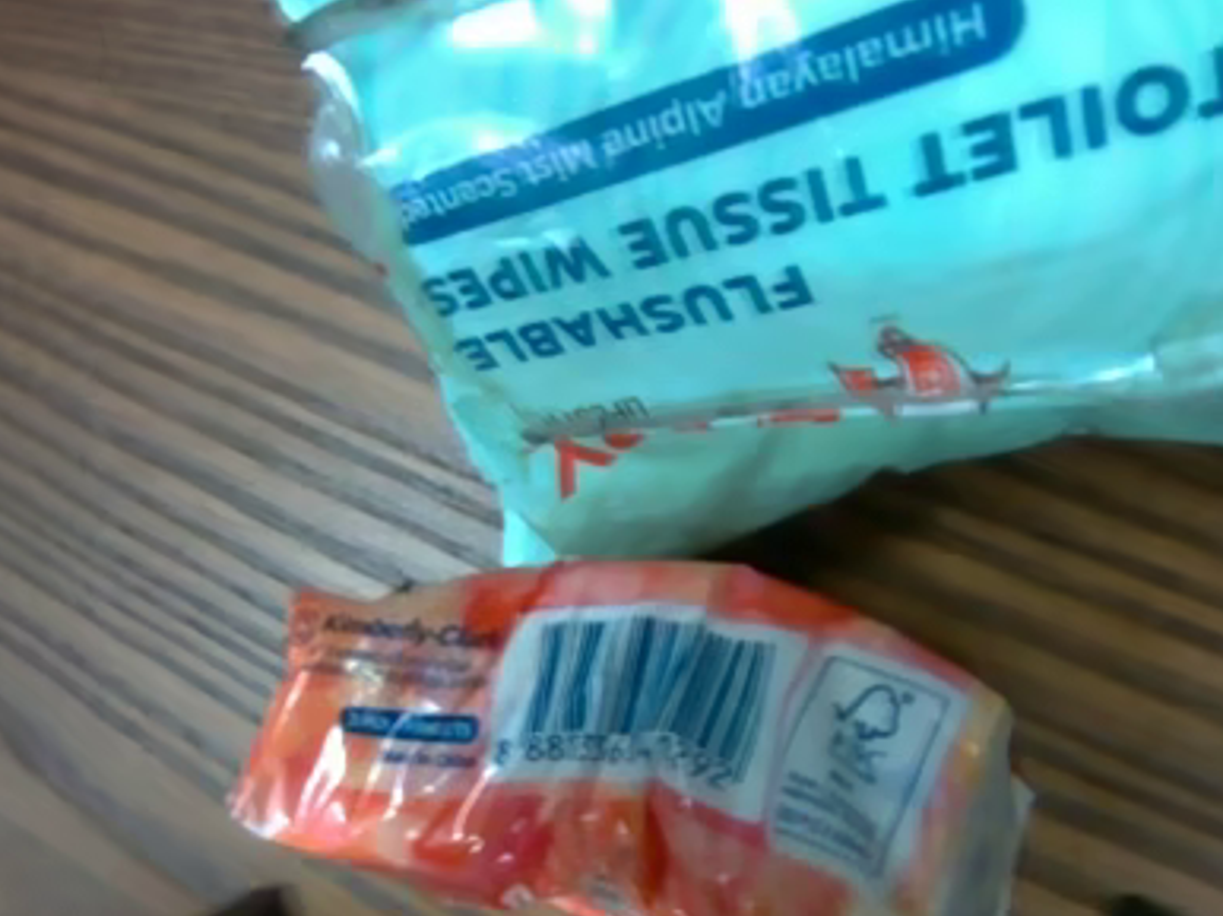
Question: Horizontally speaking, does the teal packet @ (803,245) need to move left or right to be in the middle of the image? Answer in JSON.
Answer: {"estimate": "left"}

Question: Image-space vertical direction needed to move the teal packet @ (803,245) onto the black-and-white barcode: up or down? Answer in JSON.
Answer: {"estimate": "down"}

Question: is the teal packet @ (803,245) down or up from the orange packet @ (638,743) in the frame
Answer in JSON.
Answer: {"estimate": "up"}

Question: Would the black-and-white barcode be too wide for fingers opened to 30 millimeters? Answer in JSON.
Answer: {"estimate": false}

